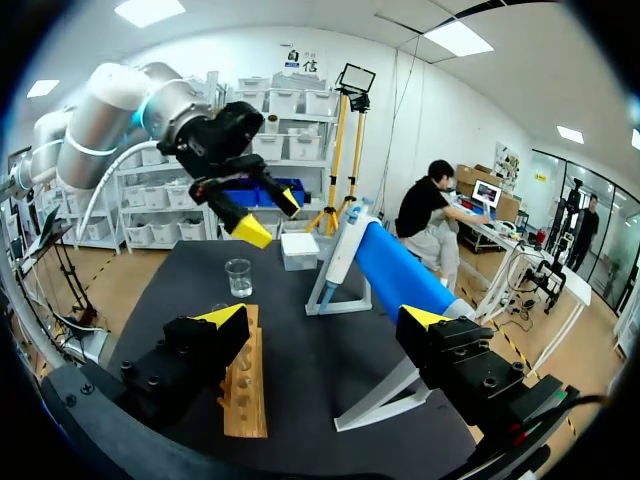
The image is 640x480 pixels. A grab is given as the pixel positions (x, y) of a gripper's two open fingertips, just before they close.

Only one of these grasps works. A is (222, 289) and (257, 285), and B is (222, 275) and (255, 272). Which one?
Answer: B

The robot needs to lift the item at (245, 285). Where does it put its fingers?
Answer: [[223, 277], [255, 273]]

